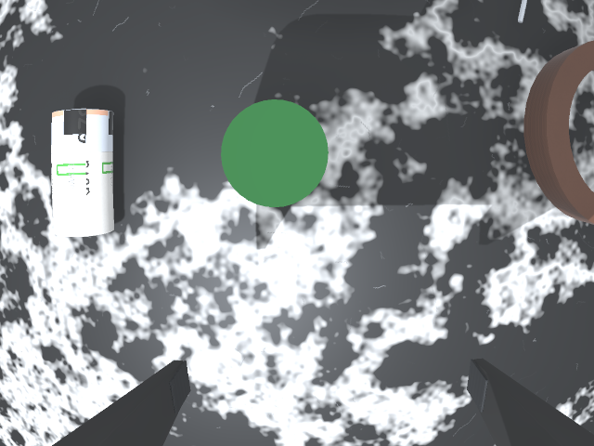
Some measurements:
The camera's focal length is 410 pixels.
does the tool need to go right to center on the cylinder seen at (274,153)
Return a boolean.
false

Figure out whether the roll of tape seen at (555,139) lies left or right of the hand. Reply in plain English.
Confirmed: right.

How much space is there between your fingertips and the battery seen at (82,172)? (in inches) Reply in plain English.
5.7 in from the fingertips.

if the hand moves 4 in straight ahead, does it still fall short of the roll of tape seen at (555,139)
Return a boolean.
false

